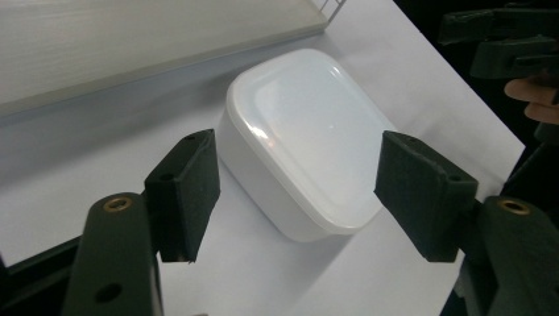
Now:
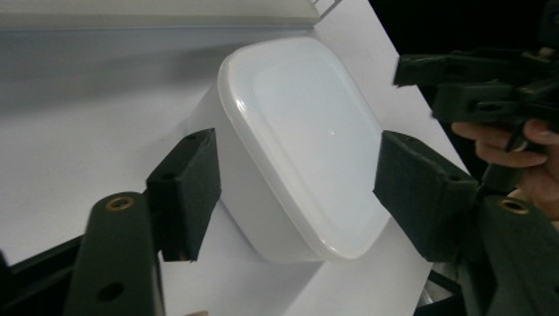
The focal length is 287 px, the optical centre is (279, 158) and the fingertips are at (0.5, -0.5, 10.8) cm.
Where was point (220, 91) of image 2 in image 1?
[229, 109]
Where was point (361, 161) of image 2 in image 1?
[365, 149]
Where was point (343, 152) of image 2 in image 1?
[345, 144]
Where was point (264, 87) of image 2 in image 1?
[265, 100]
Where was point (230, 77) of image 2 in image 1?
[234, 96]
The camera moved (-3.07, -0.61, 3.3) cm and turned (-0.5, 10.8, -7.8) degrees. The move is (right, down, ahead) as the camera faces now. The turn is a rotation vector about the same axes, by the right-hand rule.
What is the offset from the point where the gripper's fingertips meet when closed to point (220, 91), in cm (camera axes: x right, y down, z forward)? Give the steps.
In image 1: (229, 109)
Lens distortion: small
Corrected for the turn = (229, 109) rotated by (0.5, -10.8, 7.8) degrees = (179, 93)
Parallax in x = 179 - 220 = -41 px
Pixels from centre = 179 - 279 = -100 px
Depth = (focal length * move right - pixels from centre * move ahead) / parallax = (287 * (-3.07) - (-100) * 3.3) / (-41) = (-881.09 - (-330)) / (-41) = -551.09 / (-41) = 13.4 cm
Right of the camera = (x - centre x) * depth / focal length = (220 - 279) * 13.4 / 287 = -2.8 cm
Down from the camera = (y - centre y) * depth / focal length = (91 - 158) * 13.4 / 287 = -3.1 cm
Offset = (right, down, depth) - fingertips = (-2.8, -3.1, 13.4) - (0.5, -0.5, 10.8) = (-3.3, -2.6, 2.6) cm
Is that point where the fingertips would close? no
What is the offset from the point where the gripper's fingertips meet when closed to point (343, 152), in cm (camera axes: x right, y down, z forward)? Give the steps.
In image 1: (345, 144)
Lens distortion: small
Corrected for the turn = (345, 144) rotated by (0.5, -10.8, 7.8) degrees = (291, 147)
Parallax in x = 291 - 343 = -52 px
Pixels from centre = 291 - 279 = 12 px
Depth = (focal length * move right - pixels from centre * move ahead) / parallax = (287 * (-3.07) - 12 * 3.3) / (-52) = (-881.09 - 39.6) / (-52) = -920.69 / (-52) = 17.7 cm
Right of the camera = (x - centre x) * depth / focal length = (343 - 279) * 17.7 / 287 = 3.9 cm
Down from the camera = (y - centre y) * depth / focal length = (152 - 158) * 17.7 / 287 = -0.4 cm
Offset = (right, down, depth) - fingertips = (3.9, -0.4, 17.7) - (0.5, -0.5, 10.8) = (3.4, 0.1, 6.9) cm
Is that point where the fingertips would close? no
